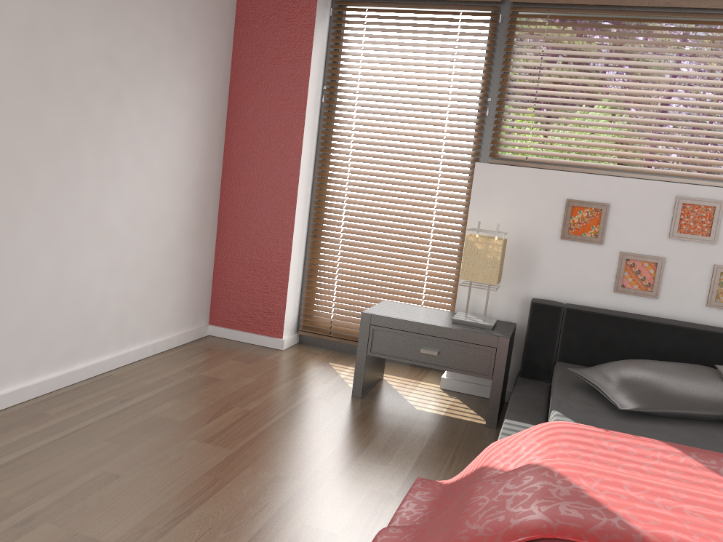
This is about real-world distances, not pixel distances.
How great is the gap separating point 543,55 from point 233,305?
226 cm

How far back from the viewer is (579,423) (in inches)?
87.0

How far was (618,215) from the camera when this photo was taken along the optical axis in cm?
310

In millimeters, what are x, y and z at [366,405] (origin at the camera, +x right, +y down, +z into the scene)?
(22, 634, 3040)

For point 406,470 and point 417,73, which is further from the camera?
point 417,73

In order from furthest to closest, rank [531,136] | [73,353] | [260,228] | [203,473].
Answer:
[260,228] → [531,136] → [73,353] → [203,473]

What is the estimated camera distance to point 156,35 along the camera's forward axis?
3070 millimetres

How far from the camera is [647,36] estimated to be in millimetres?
3234

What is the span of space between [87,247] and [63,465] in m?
1.06

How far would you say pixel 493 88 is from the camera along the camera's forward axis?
3520 mm

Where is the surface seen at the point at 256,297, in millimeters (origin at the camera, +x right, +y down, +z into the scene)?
(-627, 161, 3848)

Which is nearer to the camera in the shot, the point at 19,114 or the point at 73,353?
the point at 19,114

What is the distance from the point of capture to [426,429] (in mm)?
2826

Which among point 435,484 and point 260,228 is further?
point 260,228

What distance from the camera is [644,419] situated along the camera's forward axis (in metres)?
2.33

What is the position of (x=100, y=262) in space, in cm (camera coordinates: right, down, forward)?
(-119, -4, 295)

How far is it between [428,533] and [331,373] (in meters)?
1.75

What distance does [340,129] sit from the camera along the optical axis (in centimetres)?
376

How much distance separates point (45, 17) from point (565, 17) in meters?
2.45

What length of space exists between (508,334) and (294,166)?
1563 mm

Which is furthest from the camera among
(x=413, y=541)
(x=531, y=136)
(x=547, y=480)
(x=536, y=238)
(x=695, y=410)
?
(x=531, y=136)

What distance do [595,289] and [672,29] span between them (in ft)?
4.42

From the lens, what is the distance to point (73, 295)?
2813 millimetres
